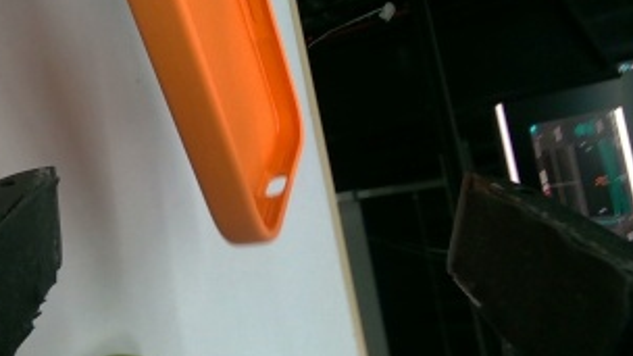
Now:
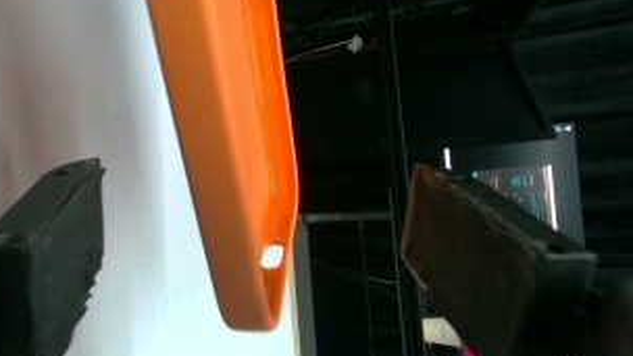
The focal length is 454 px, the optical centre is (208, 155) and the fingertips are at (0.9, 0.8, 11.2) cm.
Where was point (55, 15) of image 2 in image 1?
out of view
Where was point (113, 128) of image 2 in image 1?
[133, 95]
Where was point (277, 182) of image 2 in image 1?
[281, 121]
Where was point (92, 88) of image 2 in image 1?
[108, 59]
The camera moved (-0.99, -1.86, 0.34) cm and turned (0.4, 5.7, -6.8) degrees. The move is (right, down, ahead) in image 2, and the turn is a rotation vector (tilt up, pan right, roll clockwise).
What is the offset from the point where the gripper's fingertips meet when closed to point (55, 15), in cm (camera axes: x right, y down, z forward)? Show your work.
Same point in image 1: out of view, so can't triangulate
Depth by eye ~ 16.6 cm
Right of the camera = (x - centre x) * depth / focal length = (55 - 208) * 16.6 / 454 = -5.6 cm
Down from the camera = (y - centre y) * depth / focal length = (15 - 155) * 16.6 / 454 = -5.1 cm
Offset = (right, down, depth) - fingertips = (-5.6, -5.1, 16.6) - (0.9, 0.8, 11.2) = (-6.5, -5.9, 5.4) cm
Between the fingers? no
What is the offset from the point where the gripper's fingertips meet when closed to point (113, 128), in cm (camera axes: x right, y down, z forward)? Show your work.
Same point in image 1: (133, 95)
Lens distortion: small
Corrected for the turn = (133, 95) rotated by (-0.4, -5.7, 6.8) degrees = (94, 86)
Parallax in y = 86 - 128 = -42 px
Pixels from centre = 86 - 155 = -69 px
Depth = (focal length * move down - pixels from centre * move ahead) / parallax = (454 * (-1.86) - (-69) * 0.34) / (-42) = (-844.44 - (-23.46)) / (-42) = -820.98 / (-42) = 19.5 cm
Right of the camera = (x - centre x) * depth / focal length = (113 - 208) * 19.5 / 454 = -4.1 cm
Down from the camera = (y - centre y) * depth / focal length = (128 - 155) * 19.5 / 454 = -1.2 cm
Offset = (right, down, depth) - fingertips = (-4.1, -1.2, 19.5) - (0.9, 0.8, 11.2) = (-5.0, -2.0, 8.3) cm
Between the fingers? no
